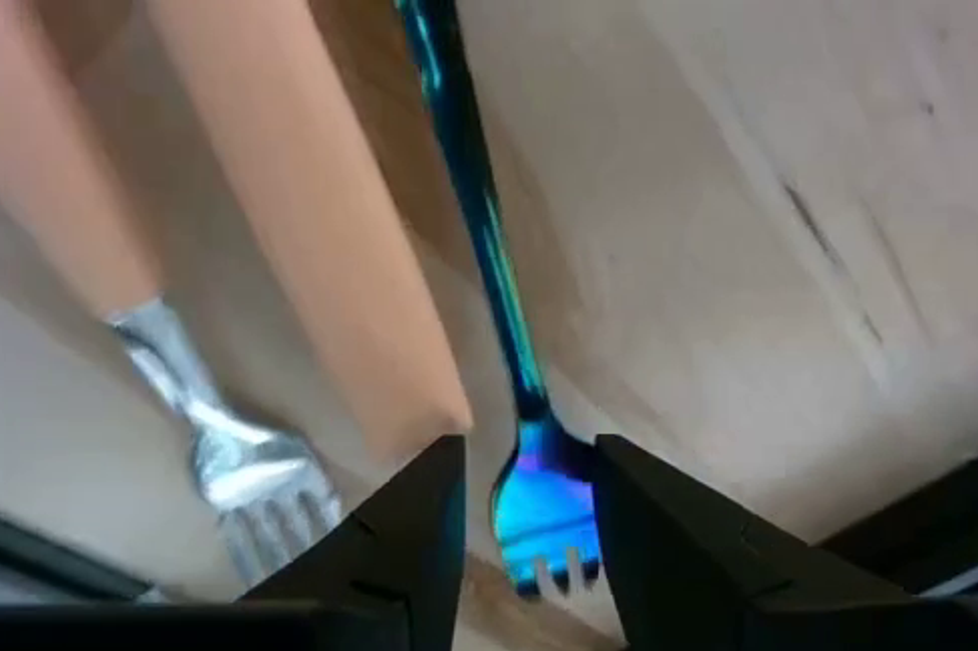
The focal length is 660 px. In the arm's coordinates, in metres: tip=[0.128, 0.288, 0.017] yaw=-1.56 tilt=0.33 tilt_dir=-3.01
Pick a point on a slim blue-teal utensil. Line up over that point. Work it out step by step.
Slim blue-teal utensil: at (541, 501)
Going straight down, the gripper lands at: (543, 432)
Gap right in the picture ≈ 0.000 m
Gap up in the picture ≈ -0.015 m
Picture right, in the arm's axes = (cos(yaw), sin(yaw)) = (cos(-1.56), sin(-1.56)) = (0.011, -1.000)
Picture up, in the arm's axes = (-sin(yaw), cos(yaw)) = (1.000, 0.011)
Move = gap right · picture right + gap up · picture up = 0.000 · (0.011, -1.000) + (-0.015) · (1.000, 0.011) = (-0.015, 0.000) m
Goal = tip + move = (0.128, 0.288) + (-0.015, 0.000) = (0.113, 0.288) m
Length of the move = √((-0.015)² + 0.000²) = 0.015 m
Lined up before moving (within 0.02 m)? 0.015 < 0.02, so yes
